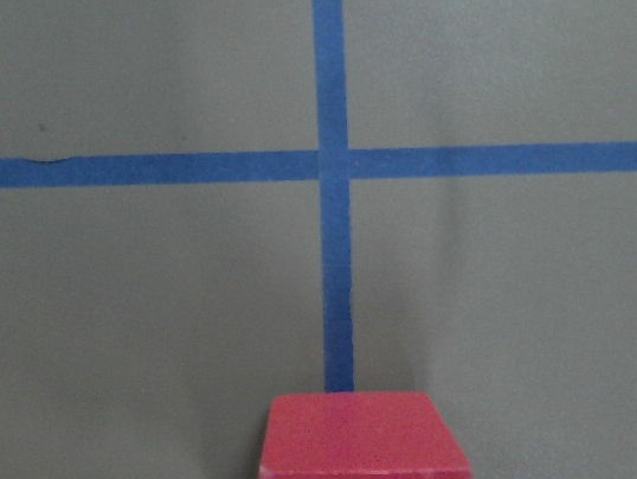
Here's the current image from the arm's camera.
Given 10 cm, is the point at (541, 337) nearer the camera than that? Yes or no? no
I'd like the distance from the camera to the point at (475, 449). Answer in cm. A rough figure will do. about 18 cm
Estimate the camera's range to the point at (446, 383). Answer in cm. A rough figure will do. about 18 cm
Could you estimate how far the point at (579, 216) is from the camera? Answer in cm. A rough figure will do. about 18 cm
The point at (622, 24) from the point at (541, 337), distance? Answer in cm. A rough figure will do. about 11 cm
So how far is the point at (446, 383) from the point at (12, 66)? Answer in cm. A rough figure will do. about 18 cm
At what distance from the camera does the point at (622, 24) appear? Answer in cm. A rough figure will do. about 18 cm
